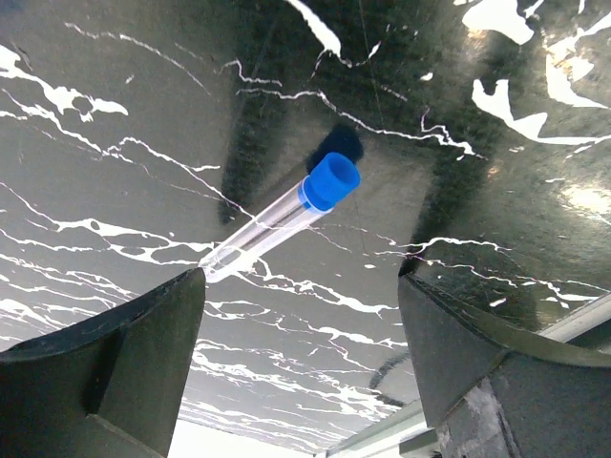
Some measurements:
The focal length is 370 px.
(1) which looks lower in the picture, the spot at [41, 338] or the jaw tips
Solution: the spot at [41, 338]
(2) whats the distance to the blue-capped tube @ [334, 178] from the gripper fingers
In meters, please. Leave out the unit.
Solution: 0.059
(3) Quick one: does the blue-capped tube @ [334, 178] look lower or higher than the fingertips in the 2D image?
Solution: higher
